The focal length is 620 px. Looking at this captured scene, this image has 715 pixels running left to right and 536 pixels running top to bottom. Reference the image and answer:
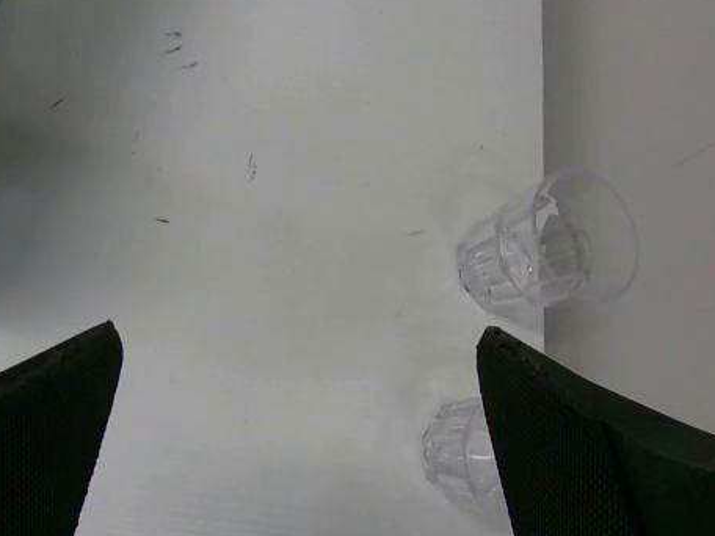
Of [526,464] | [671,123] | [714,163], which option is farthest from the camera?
[671,123]

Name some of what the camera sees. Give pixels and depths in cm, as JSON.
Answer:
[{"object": "table", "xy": [278, 124], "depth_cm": 39.1}]

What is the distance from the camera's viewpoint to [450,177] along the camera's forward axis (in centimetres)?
44.2

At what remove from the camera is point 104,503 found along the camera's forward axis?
11.89 inches

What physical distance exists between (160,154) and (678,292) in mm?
337

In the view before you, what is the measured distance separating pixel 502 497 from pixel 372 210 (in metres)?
0.203

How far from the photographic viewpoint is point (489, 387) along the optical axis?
0.457 feet

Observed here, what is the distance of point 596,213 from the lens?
0.393 m

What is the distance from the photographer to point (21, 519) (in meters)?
0.098

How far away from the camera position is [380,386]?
1.256 ft

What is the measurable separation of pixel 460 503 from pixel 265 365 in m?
0.152

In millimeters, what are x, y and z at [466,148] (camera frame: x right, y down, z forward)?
(79, -88, 454)

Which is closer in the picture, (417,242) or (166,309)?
(166,309)

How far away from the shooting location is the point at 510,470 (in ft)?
0.409

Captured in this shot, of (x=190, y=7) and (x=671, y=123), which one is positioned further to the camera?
(x=671, y=123)

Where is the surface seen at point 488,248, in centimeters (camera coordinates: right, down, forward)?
(8.3, -1.3, 40.1)

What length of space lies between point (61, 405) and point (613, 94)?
497 mm

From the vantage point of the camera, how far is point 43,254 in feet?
1.029
